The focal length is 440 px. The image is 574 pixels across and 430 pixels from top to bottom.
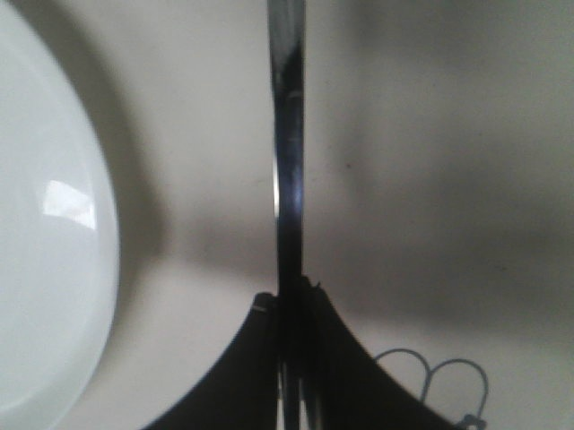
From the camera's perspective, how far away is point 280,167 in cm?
11.0

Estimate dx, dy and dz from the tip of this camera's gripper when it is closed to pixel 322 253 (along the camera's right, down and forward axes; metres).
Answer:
(0.011, -0.014, 0.043)

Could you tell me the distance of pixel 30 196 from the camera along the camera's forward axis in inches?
6.06

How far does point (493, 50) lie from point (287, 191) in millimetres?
90

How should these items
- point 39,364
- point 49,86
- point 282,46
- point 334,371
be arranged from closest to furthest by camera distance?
point 334,371 → point 282,46 → point 49,86 → point 39,364

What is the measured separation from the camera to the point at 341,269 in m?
0.160

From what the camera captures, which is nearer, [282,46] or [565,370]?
[282,46]

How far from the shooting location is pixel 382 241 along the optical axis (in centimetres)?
15.9

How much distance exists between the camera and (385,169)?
0.154 m

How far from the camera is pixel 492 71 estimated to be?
14.8 centimetres

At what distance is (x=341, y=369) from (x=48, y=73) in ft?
0.418

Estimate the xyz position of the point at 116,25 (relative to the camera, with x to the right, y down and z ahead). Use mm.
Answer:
(-55, -59, 146)

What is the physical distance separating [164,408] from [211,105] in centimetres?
11.7

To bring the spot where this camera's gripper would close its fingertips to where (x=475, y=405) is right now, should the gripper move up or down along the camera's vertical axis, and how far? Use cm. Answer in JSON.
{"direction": "down", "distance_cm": 4.4}

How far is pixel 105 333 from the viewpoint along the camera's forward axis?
0.145 m

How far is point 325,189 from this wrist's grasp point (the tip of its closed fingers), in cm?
5.5

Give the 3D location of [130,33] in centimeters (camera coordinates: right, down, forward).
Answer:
(-5.1, -5.6, 14.6)

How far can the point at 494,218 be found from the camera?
15.6 centimetres

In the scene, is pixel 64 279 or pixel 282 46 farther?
pixel 64 279

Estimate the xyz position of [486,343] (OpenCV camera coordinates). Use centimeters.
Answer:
(7.5, 5.1, 16.5)

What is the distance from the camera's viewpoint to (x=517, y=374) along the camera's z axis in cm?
16.7

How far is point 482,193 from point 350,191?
0.046 metres

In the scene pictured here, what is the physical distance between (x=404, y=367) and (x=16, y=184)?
0.154 m

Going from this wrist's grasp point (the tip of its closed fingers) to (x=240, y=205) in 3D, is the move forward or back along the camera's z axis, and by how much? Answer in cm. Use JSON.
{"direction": "forward", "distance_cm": 4.0}

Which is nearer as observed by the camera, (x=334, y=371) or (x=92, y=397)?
(x=334, y=371)

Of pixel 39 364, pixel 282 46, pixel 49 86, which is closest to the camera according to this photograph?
pixel 282 46
